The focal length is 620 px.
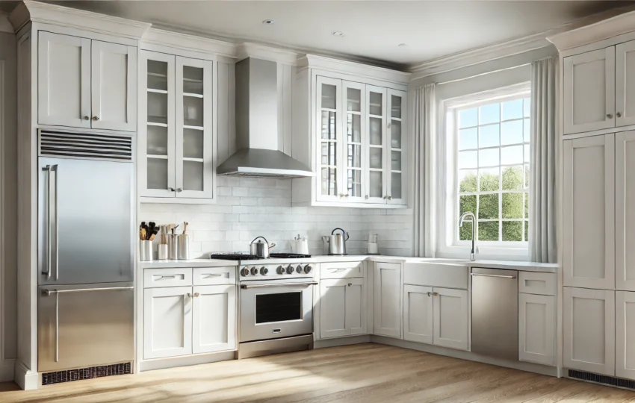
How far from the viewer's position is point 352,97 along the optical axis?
650 centimetres

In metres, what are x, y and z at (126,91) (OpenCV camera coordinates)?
(-1.56, -0.90, 5.06)

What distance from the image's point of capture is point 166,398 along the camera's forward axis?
425cm

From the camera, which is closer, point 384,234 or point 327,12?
point 327,12

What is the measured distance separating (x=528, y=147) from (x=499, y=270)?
54.5 inches

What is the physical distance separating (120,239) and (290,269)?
1.63 m

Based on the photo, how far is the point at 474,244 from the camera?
19.8 feet

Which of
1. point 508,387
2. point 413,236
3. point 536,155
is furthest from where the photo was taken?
point 413,236

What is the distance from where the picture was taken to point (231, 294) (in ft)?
18.1

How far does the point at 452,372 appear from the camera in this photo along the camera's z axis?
5.08m

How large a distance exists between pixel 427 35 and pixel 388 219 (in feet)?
7.12

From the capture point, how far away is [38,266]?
183 inches

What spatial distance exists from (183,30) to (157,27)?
24 centimetres

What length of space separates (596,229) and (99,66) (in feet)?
13.4

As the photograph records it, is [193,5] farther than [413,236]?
No

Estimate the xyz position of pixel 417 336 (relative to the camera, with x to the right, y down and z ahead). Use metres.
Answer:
(0.96, 1.29, 5.93)

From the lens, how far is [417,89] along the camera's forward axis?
678cm

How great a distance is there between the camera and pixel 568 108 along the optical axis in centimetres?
494

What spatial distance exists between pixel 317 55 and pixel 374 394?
3.42m

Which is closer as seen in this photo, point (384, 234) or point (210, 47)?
point (210, 47)

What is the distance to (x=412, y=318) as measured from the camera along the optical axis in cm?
600

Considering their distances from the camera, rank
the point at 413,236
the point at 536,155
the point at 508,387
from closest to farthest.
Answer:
the point at 508,387 → the point at 536,155 → the point at 413,236

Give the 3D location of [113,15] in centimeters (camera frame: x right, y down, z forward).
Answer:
(-173, -158, 526)
